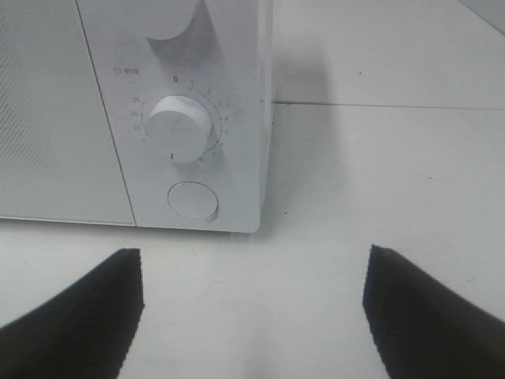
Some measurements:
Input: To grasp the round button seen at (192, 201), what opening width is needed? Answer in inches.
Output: 1.4 in
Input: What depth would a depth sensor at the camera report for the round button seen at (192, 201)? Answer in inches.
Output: 11.1 in
